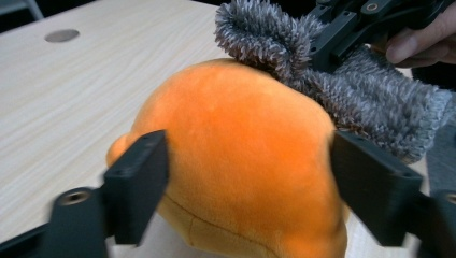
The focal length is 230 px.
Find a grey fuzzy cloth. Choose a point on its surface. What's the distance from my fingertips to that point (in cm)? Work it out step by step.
Where the fingertips would meet: at (247, 144), depth ≈ 11.4 cm
Grey fuzzy cloth: at (395, 110), depth ≈ 12.0 cm
Forward = object depth - fingertip depth = 12.0 - 11.4 = 0.6 cm
Right of the fingertips ≈ 7.7 cm
Down from the fingertips ≈ -1.7 cm
Total distance = √(forward² + right² + down²) = √(0.6² + 7.7² + (-1.7)²) = 7.9 cm
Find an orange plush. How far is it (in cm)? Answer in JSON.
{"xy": [251, 204], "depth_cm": 8.3}
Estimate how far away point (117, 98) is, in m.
0.270
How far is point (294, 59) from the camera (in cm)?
11.6
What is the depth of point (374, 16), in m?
0.121
